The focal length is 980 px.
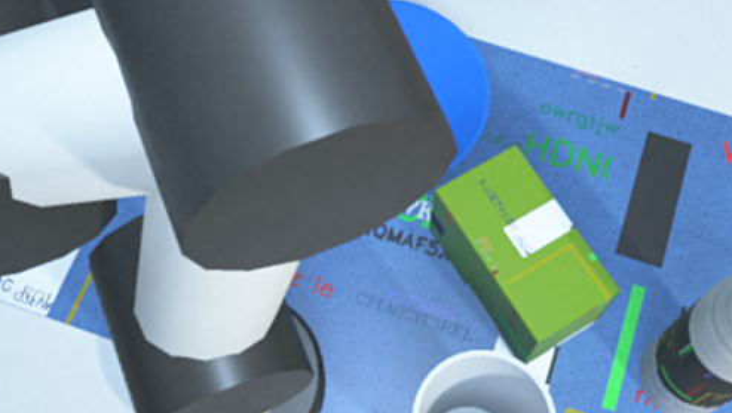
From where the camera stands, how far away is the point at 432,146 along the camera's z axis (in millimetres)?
298

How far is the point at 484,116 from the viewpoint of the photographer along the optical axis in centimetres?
72.7

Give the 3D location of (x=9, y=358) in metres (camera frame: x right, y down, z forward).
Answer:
(-0.247, 0.105, 0.686)

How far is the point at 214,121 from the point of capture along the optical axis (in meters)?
0.271

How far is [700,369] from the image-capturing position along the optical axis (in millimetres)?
574

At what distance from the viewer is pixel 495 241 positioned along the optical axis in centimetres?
63.7

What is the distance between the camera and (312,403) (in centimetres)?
63.8

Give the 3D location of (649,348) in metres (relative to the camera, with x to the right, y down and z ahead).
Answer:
(0.193, 0.096, 0.667)

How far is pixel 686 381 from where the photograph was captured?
1.970 feet

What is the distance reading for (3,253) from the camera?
1.388 ft

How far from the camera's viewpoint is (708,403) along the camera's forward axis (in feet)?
2.018
